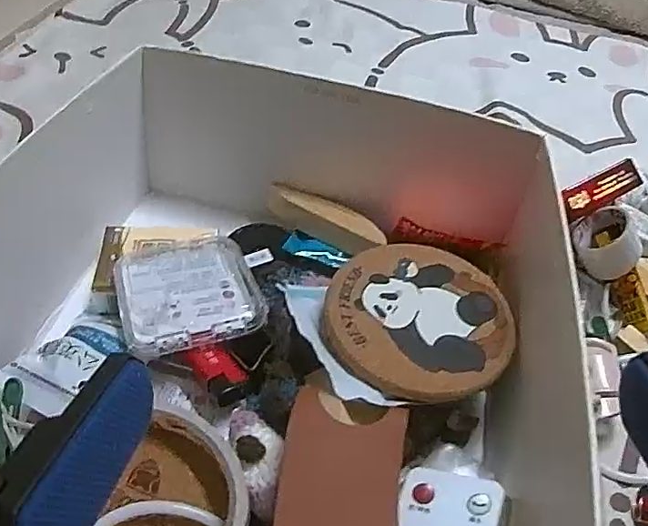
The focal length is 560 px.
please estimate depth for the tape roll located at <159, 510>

0.207 meters.

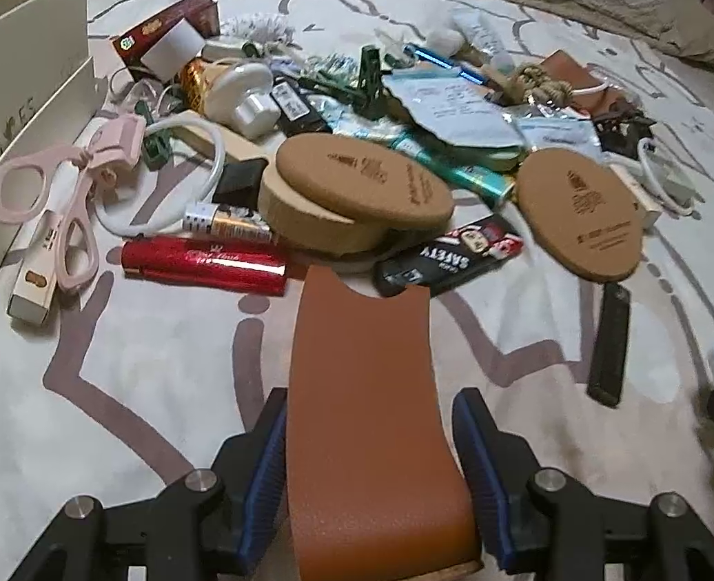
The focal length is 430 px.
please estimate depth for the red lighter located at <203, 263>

0.182 meters.

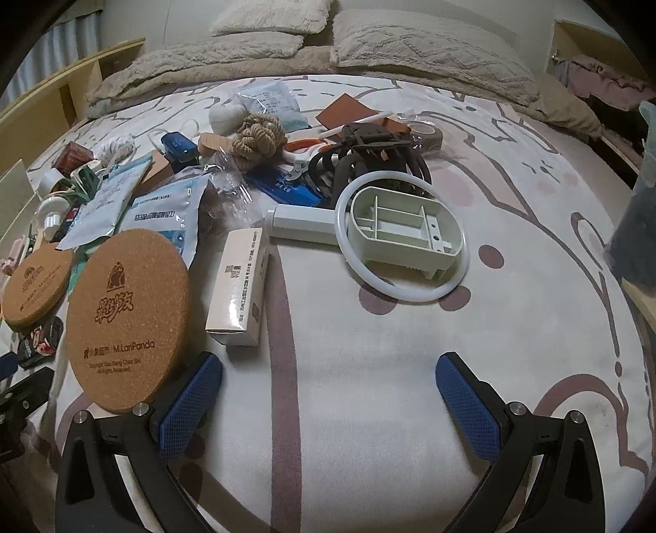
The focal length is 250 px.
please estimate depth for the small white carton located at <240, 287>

0.100 meters.

